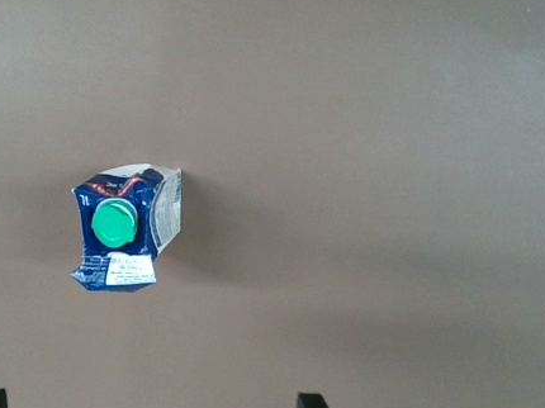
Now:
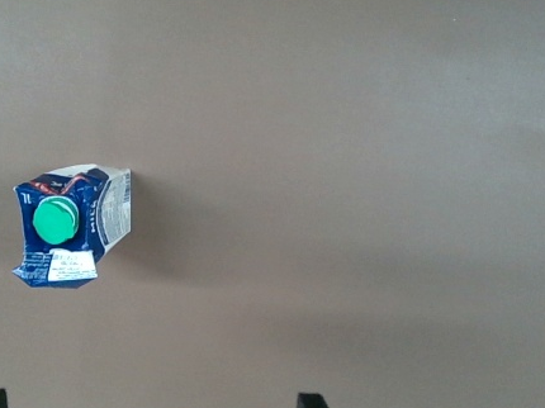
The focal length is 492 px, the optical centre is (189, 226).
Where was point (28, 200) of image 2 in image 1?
[86, 202]
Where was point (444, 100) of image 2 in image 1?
[514, 97]
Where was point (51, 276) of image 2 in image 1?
[109, 280]
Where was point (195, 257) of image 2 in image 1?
[246, 259]
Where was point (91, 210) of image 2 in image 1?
[148, 212]
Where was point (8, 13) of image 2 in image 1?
[60, 10]
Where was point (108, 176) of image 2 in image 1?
[163, 177]
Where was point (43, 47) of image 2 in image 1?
[95, 44]
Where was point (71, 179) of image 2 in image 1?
[127, 180]
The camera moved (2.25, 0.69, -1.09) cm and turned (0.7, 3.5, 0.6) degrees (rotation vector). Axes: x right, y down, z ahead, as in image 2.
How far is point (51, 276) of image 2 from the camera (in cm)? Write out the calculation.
Same point in image 1: (109, 280)
Lens distortion: small
Without the rotation = (109, 280) rotated by (-0.7, -3.5, -0.6) degrees = (78, 288)
Parallax in x = 78 - 51 = 27 px
Pixels from centre = 78 - 189 = -111 px
Depth = (focal length · move right - pixels from centre · move ahead) / parallax = (492 · 2.25 - (-111) · (-1.09)) / 27 = (1107 - 120.99) / 27 = 986.01 / 27 = 36.5 cm
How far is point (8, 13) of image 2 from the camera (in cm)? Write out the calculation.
Same point in image 1: (60, 10)
Lens distortion: small
Without the rotation = (60, 10) rotated by (-0.7, -3.5, -0.6) degrees = (26, 15)
Parallax in x = 26 - 8 = 18 px
Pixels from centre = 26 - 189 = -163 px
Depth = (focal length · move right - pixels from centre · move ahead) / parallax = (492 · 2.25 - (-163) · (-1.09)) / 18 = (1107 - 177.67) / 18 = 929.33 / 18 = 51.6 cm
